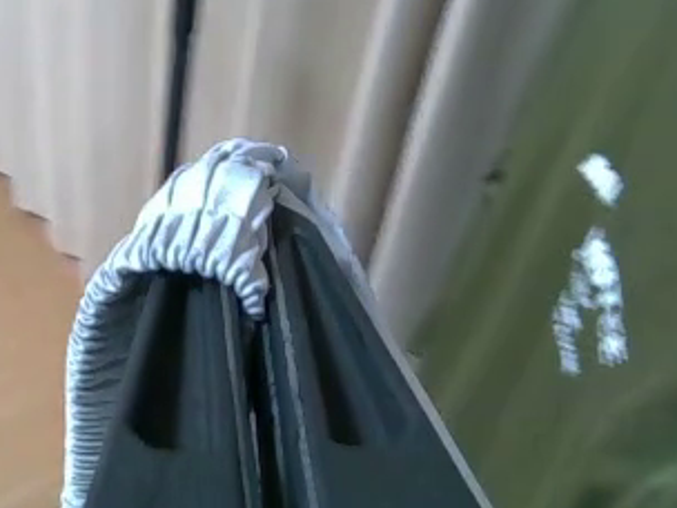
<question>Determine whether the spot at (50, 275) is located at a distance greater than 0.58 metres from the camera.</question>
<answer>yes</answer>
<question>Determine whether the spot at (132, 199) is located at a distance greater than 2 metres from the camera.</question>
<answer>no</answer>
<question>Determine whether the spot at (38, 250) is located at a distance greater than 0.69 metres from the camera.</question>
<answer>yes</answer>
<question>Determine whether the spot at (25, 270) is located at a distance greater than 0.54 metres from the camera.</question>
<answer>yes</answer>
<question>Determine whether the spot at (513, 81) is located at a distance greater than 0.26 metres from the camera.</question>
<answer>yes</answer>
